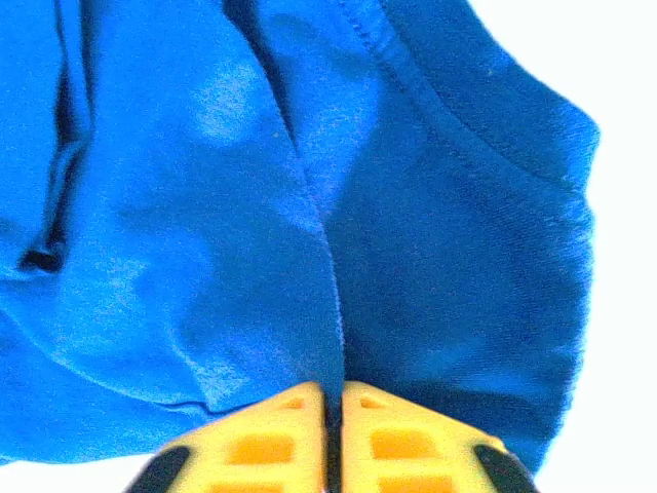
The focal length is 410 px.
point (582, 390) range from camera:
10.7 centimetres
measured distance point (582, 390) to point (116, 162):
14.3 centimetres
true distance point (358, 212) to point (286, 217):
1.9 centimetres
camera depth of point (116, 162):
11.4 centimetres
